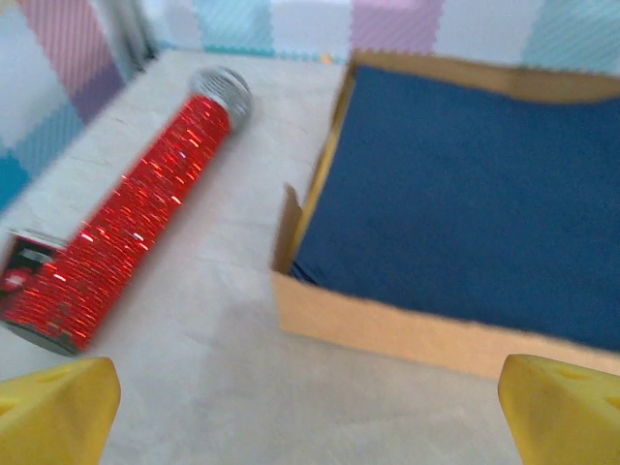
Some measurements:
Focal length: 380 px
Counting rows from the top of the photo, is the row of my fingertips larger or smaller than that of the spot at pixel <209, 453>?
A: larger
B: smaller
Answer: B
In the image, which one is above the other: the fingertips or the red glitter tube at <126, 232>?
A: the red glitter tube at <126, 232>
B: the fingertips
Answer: A
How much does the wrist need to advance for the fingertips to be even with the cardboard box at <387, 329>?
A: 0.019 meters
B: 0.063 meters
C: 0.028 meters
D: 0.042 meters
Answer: B
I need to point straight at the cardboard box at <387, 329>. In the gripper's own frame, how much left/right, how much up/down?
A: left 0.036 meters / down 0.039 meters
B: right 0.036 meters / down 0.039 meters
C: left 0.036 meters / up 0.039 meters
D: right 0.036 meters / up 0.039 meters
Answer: B
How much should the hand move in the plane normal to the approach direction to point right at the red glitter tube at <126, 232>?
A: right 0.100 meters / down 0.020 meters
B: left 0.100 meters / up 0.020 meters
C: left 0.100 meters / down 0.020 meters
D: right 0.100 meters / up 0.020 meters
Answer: C
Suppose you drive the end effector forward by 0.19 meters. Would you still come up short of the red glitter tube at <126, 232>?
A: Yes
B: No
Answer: B
